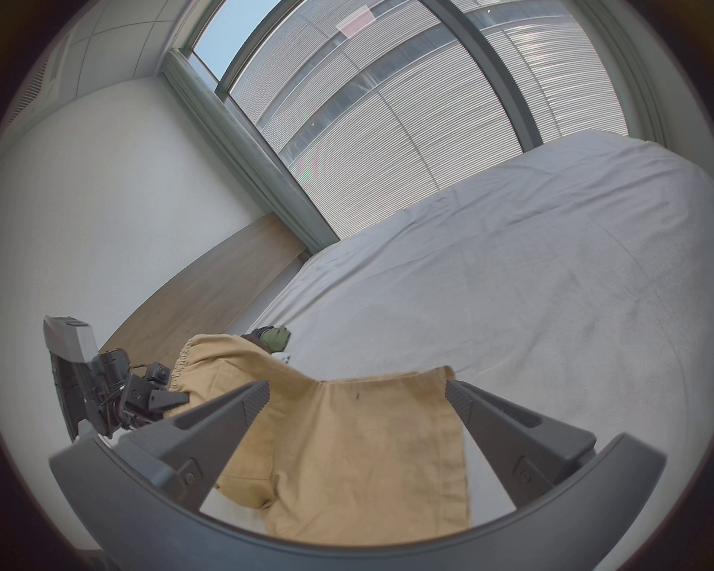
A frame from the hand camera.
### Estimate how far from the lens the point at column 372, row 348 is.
323 millimeters

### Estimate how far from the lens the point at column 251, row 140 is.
1020 millimeters

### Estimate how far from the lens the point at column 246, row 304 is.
1010 millimeters

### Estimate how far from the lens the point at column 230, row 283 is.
976 millimeters

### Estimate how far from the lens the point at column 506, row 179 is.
511 millimeters

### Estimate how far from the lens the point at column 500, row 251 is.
300 millimeters

